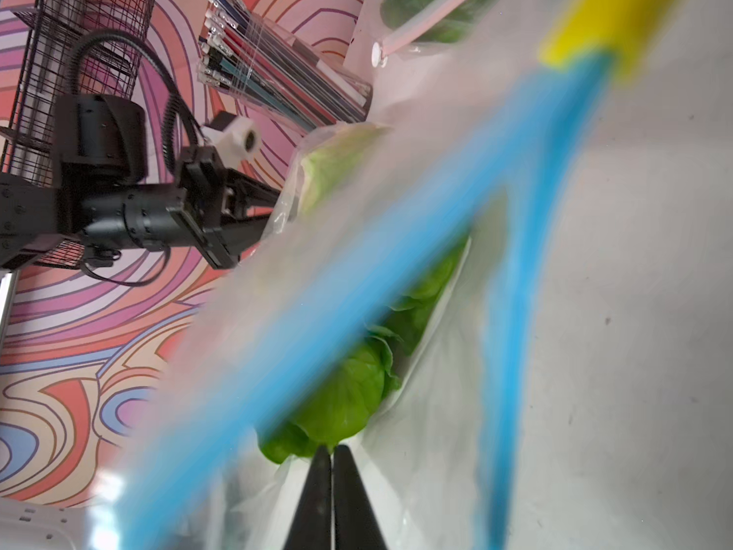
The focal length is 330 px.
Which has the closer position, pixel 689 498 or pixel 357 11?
pixel 689 498

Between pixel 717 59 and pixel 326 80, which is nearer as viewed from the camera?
pixel 717 59

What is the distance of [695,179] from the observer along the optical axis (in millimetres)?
124

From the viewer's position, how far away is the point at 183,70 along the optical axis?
18.90 inches

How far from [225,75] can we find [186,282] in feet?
1.108

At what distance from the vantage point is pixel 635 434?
0.394 feet

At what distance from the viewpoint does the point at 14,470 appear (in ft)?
1.569

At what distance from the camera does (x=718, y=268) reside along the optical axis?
0.114 metres

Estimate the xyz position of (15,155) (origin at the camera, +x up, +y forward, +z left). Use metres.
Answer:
(0.146, 0.383, 0.459)

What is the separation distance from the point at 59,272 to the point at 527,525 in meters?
0.625

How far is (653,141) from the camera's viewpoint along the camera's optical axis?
0.137 meters

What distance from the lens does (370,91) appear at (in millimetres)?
393

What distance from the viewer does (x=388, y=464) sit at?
0.214 metres

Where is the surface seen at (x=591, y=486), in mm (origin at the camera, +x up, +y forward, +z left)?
(-70, 126, -79)

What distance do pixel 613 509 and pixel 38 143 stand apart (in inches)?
24.81

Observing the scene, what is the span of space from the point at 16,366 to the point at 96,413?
0.133 meters

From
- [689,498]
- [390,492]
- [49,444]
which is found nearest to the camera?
[689,498]

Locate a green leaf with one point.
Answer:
[346, 404]
